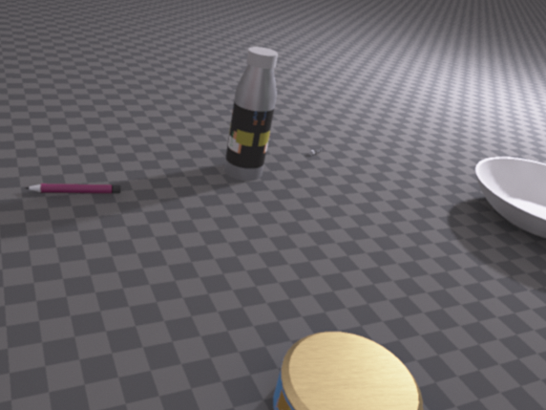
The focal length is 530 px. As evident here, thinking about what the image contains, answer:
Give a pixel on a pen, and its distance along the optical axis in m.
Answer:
[76, 188], 0.495 m

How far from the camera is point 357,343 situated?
0.345 meters

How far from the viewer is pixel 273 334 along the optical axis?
1.271ft

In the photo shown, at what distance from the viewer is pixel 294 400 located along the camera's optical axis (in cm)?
29.9

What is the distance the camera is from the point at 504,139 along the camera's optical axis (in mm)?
858

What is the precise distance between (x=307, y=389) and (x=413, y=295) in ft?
0.611

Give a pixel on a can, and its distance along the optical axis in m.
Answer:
(345, 388), 0.310 m

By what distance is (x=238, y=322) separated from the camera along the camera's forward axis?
1.281 feet

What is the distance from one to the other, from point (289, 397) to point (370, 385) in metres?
0.050

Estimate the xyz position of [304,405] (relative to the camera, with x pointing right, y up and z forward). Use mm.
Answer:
(17, -111, 295)

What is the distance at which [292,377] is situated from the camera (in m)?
0.309

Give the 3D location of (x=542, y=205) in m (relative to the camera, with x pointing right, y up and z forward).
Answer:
(0.322, 0.000, 0.656)

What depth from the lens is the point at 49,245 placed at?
0.426 meters

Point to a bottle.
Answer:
(252, 116)

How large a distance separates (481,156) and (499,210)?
208 millimetres

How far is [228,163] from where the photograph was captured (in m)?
0.583
